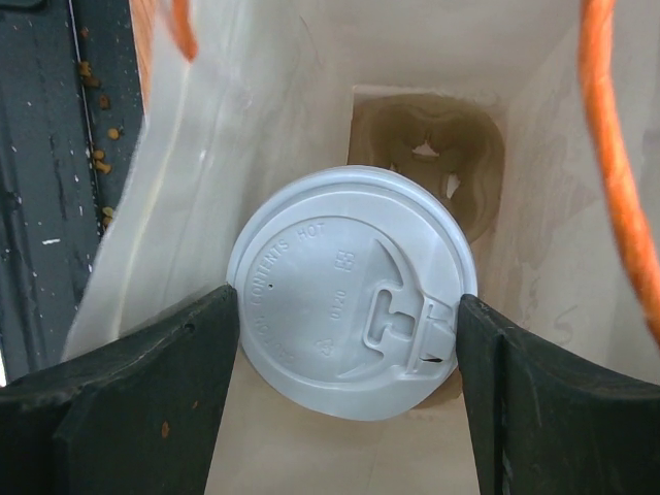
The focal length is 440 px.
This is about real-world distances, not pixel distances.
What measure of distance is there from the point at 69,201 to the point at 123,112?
7.0 centimetres

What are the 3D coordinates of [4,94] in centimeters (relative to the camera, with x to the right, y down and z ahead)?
(-19.2, -9.1, 27.5)

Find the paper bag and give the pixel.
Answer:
(271, 62)

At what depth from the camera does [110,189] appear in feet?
1.026

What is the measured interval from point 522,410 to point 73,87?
12.35 inches

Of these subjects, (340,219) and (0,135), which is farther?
(0,135)

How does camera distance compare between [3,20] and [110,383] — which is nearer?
[110,383]

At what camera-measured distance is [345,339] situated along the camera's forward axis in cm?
14.7

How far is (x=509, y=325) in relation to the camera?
106 mm

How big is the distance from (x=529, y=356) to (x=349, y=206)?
7.4 cm

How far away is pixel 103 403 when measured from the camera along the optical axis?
0.248 ft

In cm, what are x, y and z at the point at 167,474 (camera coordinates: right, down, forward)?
(-3.5, 5.0, 9.9)

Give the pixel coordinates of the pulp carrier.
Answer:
[426, 144]

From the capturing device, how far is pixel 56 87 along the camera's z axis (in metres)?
0.284

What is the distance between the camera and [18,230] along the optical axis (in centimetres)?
28.2

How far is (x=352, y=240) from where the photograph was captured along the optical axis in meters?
0.143

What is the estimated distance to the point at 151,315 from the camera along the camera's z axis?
123 mm

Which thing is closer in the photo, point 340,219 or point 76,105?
point 340,219

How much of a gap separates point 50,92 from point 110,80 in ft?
0.124
